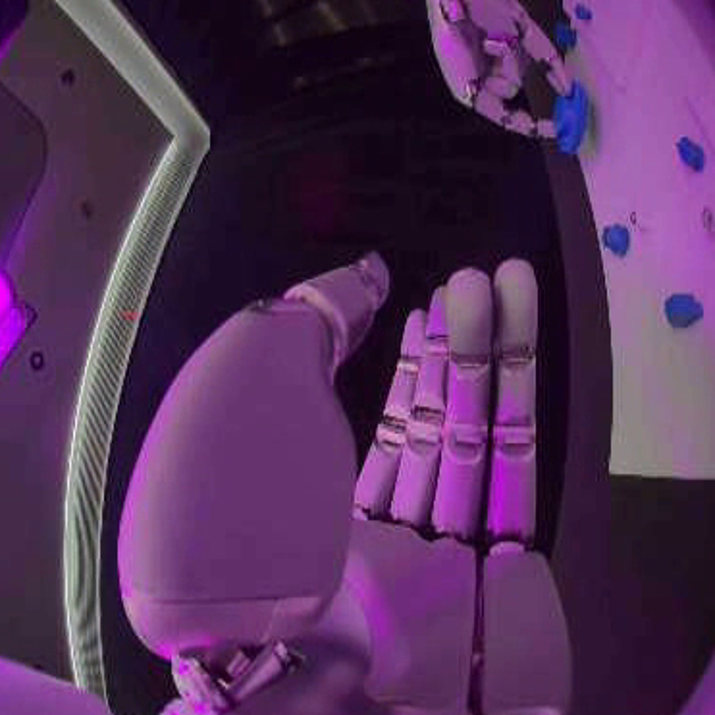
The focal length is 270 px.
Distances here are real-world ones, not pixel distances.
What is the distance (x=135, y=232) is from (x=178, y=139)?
1.850 ft

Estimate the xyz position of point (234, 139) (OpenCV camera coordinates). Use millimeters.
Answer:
(-699, -1029, 1216)

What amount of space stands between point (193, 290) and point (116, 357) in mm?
544

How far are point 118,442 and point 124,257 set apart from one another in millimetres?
737

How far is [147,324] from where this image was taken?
3.258 ft

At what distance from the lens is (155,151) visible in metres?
1.032

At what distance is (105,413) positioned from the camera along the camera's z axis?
2.750 ft

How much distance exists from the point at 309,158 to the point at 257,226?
0.298 meters

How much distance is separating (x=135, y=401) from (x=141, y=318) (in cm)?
36.5

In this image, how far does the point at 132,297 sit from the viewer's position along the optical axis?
989 millimetres

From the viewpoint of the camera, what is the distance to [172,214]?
115.4 centimetres

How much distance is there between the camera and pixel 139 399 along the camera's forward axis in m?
0.878

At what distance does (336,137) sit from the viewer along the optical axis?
88.6cm

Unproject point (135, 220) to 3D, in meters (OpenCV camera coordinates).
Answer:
(-1.152, -0.593, 0.989)

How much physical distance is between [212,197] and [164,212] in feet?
1.131

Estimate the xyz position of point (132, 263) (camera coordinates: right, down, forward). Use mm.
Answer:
(-1133, -397, 980)

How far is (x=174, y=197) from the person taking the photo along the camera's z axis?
1.154m

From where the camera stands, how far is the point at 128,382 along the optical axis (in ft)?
3.098
